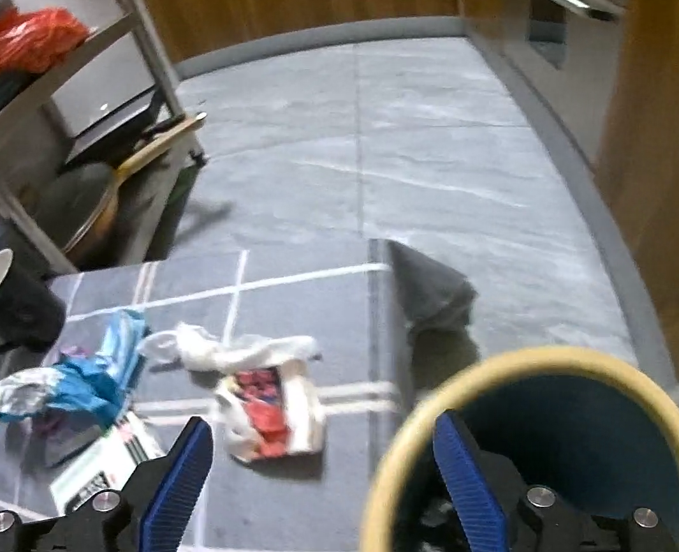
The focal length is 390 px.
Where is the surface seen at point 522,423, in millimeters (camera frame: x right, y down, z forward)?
(163, 125, 300)

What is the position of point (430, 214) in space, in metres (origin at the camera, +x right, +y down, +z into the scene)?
(0.169, -0.116, 0.714)

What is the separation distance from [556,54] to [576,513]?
836 millimetres

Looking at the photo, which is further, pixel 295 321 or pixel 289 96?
pixel 289 96

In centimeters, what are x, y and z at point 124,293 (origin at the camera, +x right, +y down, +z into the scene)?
(-24.8, 1.4, 40.4)

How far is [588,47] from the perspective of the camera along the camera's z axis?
0.47 meters

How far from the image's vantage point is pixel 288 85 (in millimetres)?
1195

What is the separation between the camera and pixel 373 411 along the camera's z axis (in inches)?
10.82

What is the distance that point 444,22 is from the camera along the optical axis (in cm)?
126.9

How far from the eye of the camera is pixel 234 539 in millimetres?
228

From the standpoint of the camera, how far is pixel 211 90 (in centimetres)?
131.0

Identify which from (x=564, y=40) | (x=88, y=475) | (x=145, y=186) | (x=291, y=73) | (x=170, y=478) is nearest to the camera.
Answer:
(x=170, y=478)

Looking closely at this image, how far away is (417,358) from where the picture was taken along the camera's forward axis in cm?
54.0

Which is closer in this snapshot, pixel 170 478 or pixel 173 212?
pixel 170 478

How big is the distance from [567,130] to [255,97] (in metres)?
0.94

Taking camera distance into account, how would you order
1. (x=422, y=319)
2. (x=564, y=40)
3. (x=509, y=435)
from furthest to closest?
(x=564, y=40) → (x=422, y=319) → (x=509, y=435)

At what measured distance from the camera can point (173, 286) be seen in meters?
0.39

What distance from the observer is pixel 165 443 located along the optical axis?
286mm

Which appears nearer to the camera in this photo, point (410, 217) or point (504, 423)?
point (504, 423)

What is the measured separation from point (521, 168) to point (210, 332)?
0.72m

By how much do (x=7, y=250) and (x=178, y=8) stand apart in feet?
4.57

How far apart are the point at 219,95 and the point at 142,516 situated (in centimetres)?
144.9

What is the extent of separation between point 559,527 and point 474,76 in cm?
127.6
